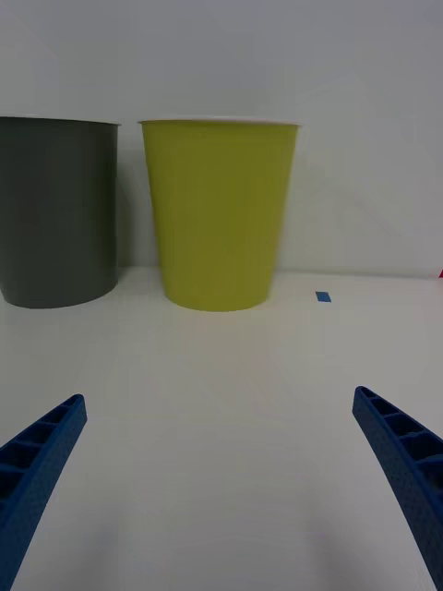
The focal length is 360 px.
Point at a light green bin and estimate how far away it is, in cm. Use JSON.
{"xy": [222, 211], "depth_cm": 41.9}
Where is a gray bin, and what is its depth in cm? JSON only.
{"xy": [58, 211], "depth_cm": 42.5}
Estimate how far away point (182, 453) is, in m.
0.258
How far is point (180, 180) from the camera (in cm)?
41.0
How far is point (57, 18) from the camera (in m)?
0.483
